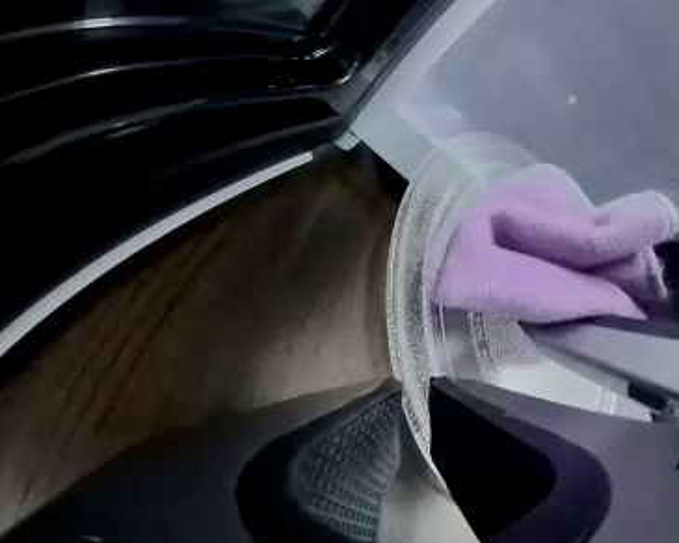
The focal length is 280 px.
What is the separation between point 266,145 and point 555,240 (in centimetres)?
11.2

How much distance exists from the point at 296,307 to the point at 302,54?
0.093 m

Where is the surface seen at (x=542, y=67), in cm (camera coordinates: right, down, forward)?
(25.3, -27.1, 24.8)

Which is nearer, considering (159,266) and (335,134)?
(159,266)

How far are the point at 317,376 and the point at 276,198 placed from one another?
81 mm

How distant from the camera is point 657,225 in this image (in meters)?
0.058

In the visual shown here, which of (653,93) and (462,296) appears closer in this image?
(462,296)

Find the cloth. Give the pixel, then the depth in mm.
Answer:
(538,255), 88 mm

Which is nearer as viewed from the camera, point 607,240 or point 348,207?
point 607,240

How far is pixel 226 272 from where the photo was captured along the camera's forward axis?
0.105 meters

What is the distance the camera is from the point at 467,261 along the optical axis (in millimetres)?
86

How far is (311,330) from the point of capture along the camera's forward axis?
114mm

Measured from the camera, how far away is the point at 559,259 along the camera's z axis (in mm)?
84

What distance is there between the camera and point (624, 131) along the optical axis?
22.8 centimetres

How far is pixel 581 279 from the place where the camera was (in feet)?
0.272

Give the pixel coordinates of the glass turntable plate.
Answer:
(423, 291)

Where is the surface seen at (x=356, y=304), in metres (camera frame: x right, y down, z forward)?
(0.007, 0.015, 0.131)

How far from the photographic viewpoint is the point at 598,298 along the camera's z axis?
0.265 ft

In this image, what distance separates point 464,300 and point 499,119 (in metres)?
0.374
